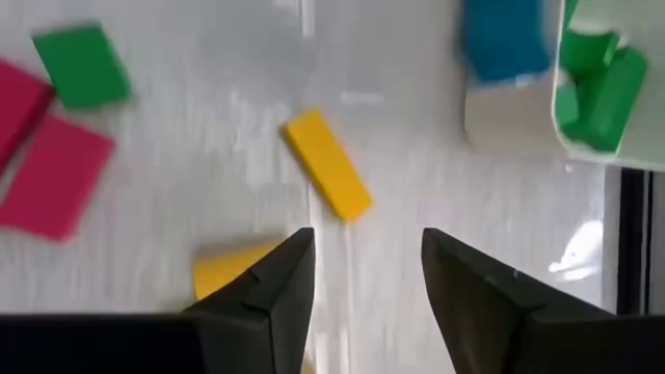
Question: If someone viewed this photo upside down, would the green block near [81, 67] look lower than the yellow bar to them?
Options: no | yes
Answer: yes

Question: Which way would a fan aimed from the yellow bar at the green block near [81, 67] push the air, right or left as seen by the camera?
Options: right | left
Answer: left

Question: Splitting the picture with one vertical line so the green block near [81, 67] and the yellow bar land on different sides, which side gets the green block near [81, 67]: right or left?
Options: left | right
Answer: left

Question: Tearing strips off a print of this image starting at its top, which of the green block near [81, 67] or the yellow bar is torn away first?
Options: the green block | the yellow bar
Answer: the green block

